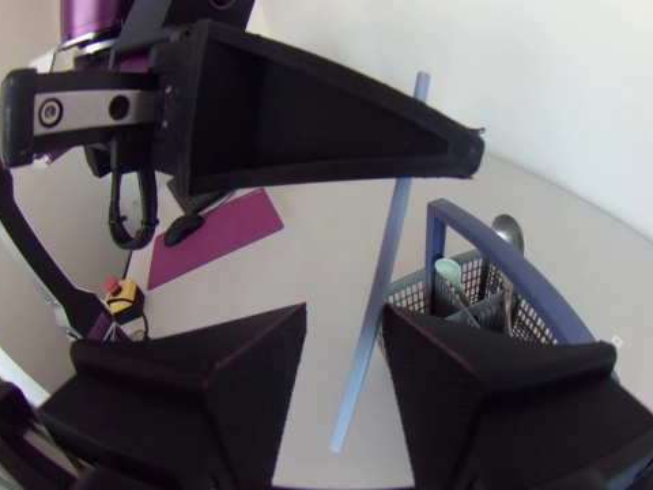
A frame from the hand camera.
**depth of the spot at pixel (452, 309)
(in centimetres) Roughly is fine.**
29

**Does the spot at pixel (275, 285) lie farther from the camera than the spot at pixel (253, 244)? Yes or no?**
No

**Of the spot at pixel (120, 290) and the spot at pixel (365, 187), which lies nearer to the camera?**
spot at pixel (120, 290)

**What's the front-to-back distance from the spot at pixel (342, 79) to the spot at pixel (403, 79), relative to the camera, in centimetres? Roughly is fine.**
83

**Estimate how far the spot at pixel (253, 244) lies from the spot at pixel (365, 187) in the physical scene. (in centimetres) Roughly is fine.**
29

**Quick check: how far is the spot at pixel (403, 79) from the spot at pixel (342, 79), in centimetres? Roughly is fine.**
100

